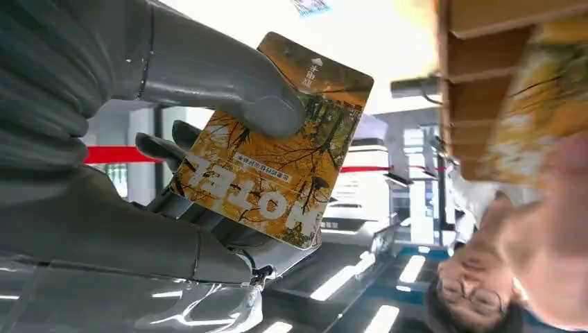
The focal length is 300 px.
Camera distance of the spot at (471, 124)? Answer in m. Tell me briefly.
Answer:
The camera is separated from the spot at (471, 124) by 0.203 m.
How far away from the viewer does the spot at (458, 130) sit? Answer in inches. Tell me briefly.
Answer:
From the viewpoint of this photo, the spot at (458, 130) is 8.5 in away.
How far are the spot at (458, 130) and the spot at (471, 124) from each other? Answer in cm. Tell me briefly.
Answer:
Measured point to point, the spot at (458, 130) and the spot at (471, 124) are 1.5 cm apart.
